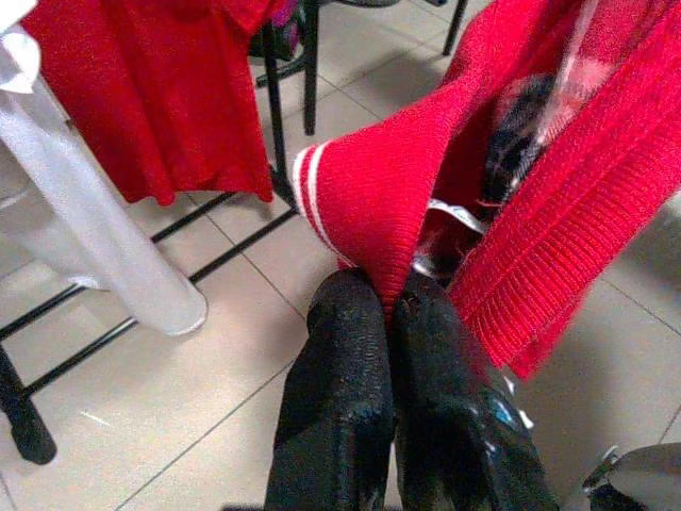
1. Pick the farther one: the surface at (228,233) or the surface at (151,110).
the surface at (228,233)
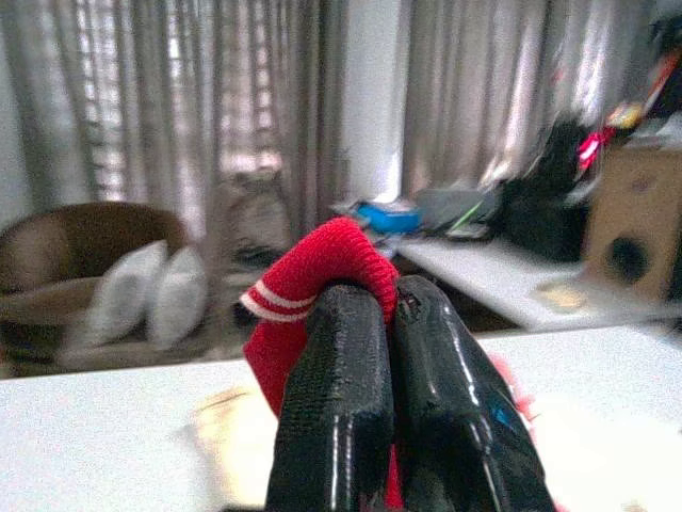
2. Pick the farther one: the surface at (281,309) or the surface at (596,335).
the surface at (596,335)
